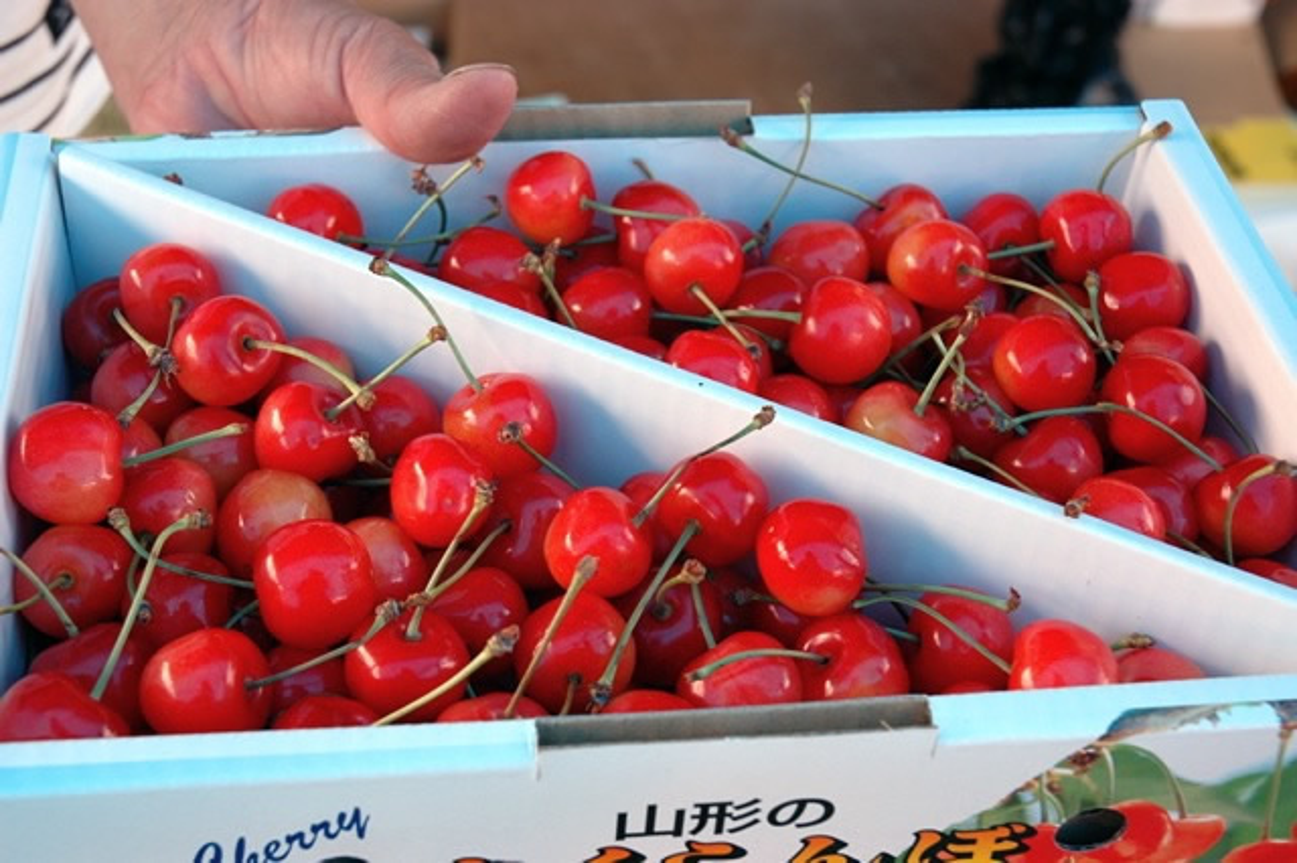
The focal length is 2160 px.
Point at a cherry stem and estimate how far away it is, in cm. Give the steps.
Location: (1115, 410)
Edges: (996, 424), (1218, 462)
Size in the image = √((1218 - 996)² + (462 - 424)²) = 225 px
Real size ≈ 4.4 cm
Depth = focal length · real size / size in the image = 2160 · 4.4 / 225 = 42.2 cm
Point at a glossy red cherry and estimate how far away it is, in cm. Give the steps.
Location: (205, 683)
Edges: (140, 693), (268, 671)
Size in the image = √((268 - 140)² + (693 - 671)²) = 130 px
Real size ≈ 2.2 cm
Depth = focal length · real size / size in the image = 2160 · 2.2 / 130 = 36.6 cm
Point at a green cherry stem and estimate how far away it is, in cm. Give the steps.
Location: (142, 588)
Edges: (92, 697), (183, 515)
Size in the image = √((183 - 92)² + (697 - 515)²) = 203 px
Real size ≈ 3.7 cm
Depth = focal length · real size / size in the image = 2160 · 3.7 / 203 = 39.4 cm
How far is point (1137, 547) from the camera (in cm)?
39.0
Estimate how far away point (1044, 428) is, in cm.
42.9
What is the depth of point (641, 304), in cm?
44.7
